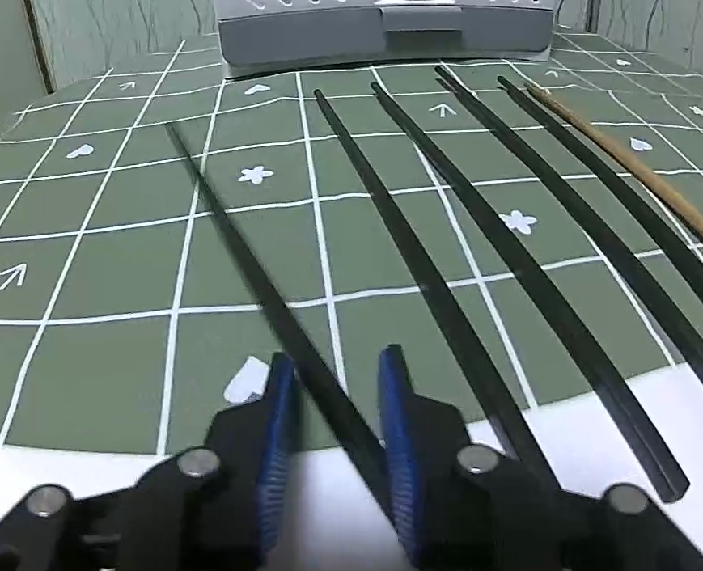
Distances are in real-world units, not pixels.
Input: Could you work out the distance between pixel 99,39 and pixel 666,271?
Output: Roughly 83.0 cm in a straight line.
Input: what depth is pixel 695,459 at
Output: It's roughly 10.2 cm from the lens.
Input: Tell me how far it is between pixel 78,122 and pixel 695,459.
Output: About 33.2 cm apart.
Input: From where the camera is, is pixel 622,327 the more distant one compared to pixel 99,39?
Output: no
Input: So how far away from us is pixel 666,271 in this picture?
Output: 15.3 cm from the camera.
